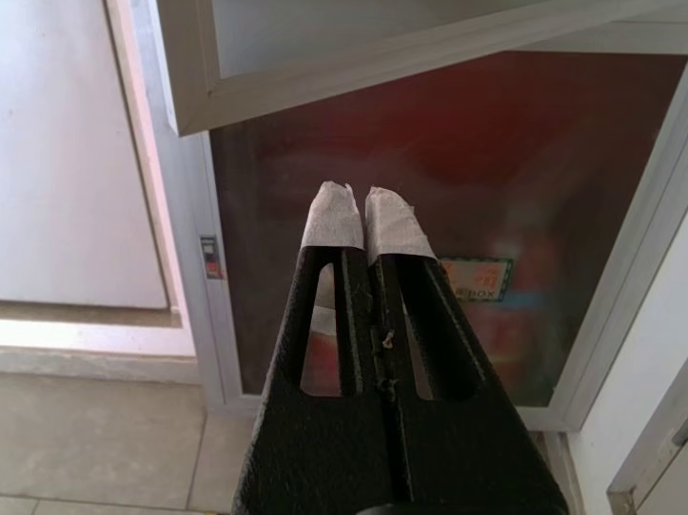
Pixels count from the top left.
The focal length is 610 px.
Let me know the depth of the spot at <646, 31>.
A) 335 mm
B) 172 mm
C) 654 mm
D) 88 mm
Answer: C
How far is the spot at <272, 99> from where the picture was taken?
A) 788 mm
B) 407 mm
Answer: B
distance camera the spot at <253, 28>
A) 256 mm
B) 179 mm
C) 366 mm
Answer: C
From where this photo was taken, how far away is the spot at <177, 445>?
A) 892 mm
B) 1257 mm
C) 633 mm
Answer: B
